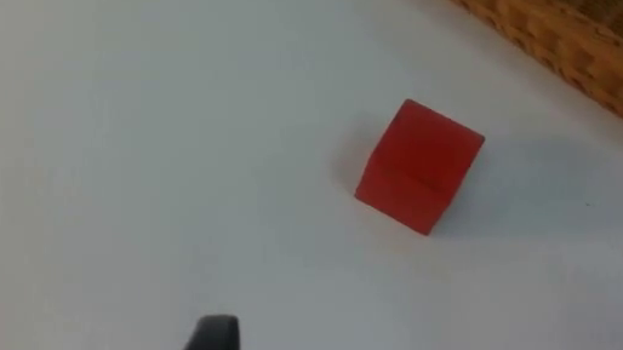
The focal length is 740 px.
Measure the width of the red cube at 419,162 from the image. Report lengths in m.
0.048 metres
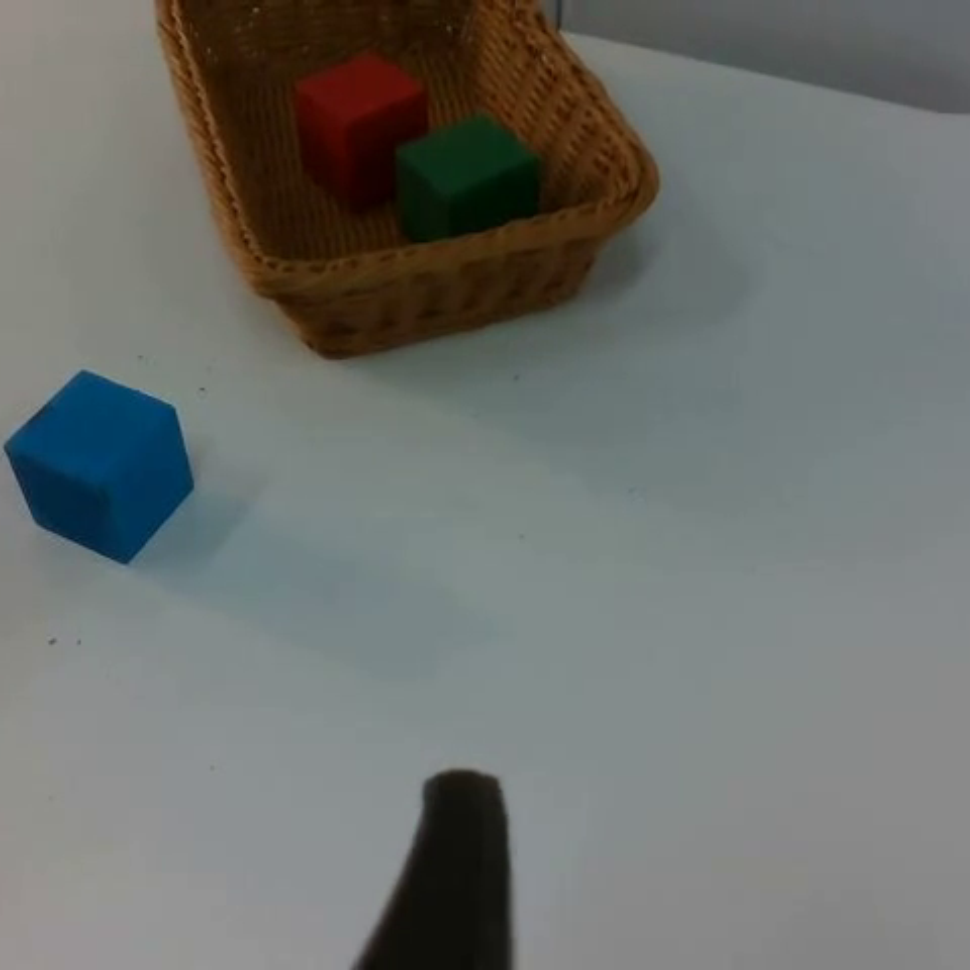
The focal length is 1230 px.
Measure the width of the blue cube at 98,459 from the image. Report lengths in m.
0.066 metres
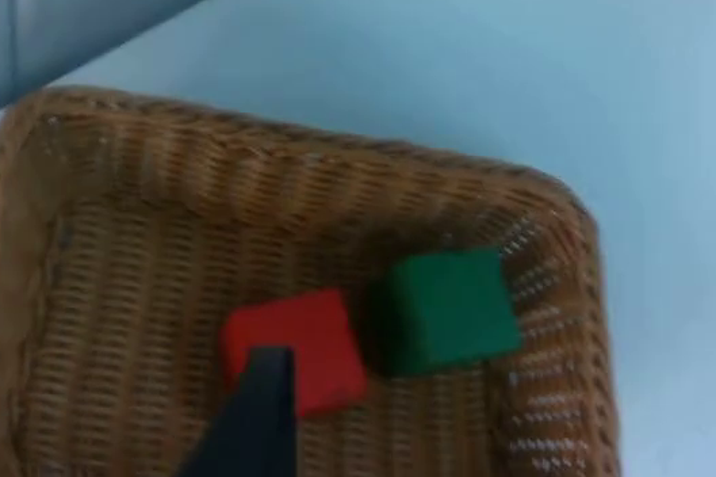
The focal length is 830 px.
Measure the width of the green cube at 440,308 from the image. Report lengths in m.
0.069 metres
